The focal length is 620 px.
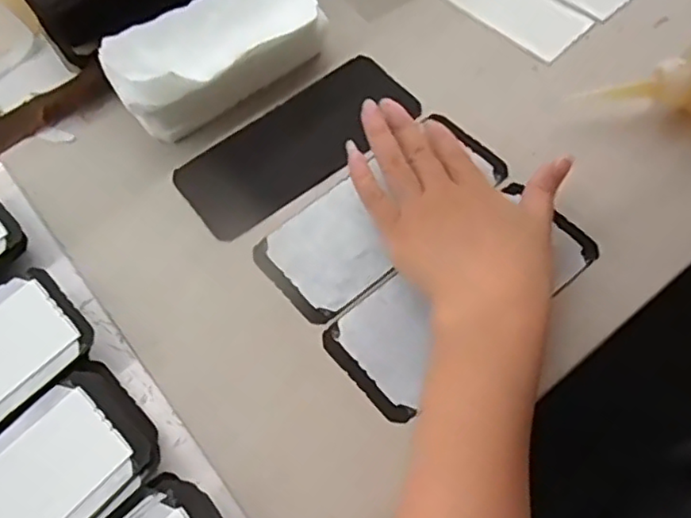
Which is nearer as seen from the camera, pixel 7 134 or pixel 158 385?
pixel 158 385

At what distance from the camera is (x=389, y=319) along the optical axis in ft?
1.20

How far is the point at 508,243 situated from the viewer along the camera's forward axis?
329 millimetres

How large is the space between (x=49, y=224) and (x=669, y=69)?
0.41 m

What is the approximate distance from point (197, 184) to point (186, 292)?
0.08 m

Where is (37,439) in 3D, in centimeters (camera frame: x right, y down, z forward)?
(-16.4, 9.6, 31.9)

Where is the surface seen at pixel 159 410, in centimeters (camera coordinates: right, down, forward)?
(-10.7, 8.7, 34.8)

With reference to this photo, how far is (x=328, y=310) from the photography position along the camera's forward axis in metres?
0.37

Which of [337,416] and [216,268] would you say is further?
[216,268]

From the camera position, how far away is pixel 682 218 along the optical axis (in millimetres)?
390

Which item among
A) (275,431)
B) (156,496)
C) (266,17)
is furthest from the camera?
(266,17)

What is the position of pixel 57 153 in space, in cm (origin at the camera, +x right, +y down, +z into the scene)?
(-20.3, -7.4, 42.8)

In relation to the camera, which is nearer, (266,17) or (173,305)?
(173,305)

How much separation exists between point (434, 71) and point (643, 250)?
18.4 centimetres

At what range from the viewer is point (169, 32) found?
42.5 cm

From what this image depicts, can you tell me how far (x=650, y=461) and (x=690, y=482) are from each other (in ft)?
0.09

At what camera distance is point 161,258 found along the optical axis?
396mm

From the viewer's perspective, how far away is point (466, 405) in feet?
0.96

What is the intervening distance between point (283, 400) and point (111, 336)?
11.4cm

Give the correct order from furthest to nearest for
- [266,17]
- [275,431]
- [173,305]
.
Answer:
[266,17] > [173,305] > [275,431]

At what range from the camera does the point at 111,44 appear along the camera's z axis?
414 mm

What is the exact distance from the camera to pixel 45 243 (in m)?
0.40

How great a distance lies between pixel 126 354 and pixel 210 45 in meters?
0.21
